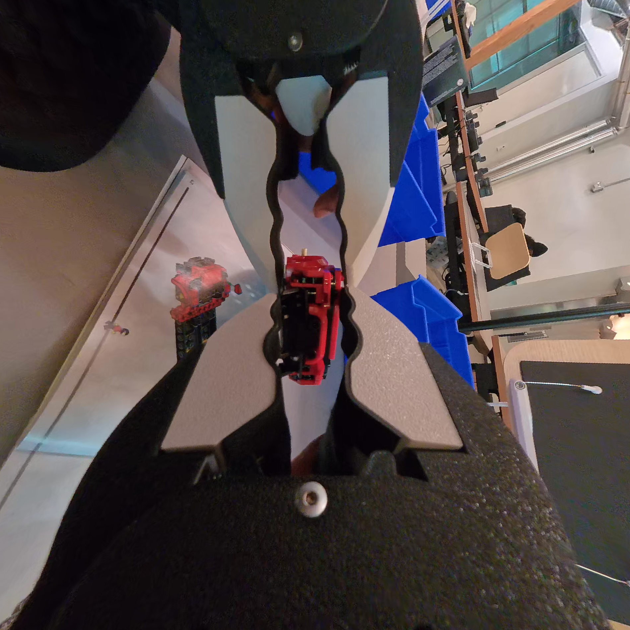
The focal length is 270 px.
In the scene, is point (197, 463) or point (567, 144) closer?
point (197, 463)

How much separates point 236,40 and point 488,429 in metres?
0.156

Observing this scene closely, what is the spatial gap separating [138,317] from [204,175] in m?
0.120

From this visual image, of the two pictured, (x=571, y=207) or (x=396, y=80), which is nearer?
(x=396, y=80)

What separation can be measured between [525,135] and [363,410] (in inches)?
260.63

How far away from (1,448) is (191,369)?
10.2cm

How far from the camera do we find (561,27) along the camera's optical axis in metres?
4.394

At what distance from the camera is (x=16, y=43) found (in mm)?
117

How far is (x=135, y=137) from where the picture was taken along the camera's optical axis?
0.169m

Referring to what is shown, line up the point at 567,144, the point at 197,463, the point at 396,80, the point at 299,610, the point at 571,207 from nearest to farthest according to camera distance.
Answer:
1. the point at 299,610
2. the point at 197,463
3. the point at 396,80
4. the point at 571,207
5. the point at 567,144

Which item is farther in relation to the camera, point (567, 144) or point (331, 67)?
point (567, 144)

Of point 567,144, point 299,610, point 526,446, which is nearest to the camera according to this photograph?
point 299,610

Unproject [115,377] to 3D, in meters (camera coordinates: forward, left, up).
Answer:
(0.140, 0.104, -0.032)

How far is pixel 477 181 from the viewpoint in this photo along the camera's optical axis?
6.787 ft

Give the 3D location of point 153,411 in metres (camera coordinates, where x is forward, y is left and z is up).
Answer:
(0.070, 0.042, -0.025)

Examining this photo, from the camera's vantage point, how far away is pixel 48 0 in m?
0.128

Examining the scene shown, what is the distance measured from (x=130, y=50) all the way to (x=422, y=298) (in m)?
0.328

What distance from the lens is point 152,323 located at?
160 millimetres

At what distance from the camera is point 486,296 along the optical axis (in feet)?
6.844

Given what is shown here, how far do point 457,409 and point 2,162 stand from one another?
20.6 centimetres

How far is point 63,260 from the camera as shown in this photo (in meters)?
0.134

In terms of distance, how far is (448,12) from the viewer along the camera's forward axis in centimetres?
286.6

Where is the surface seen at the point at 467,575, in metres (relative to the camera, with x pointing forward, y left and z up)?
(0.041, -0.023, -0.040)
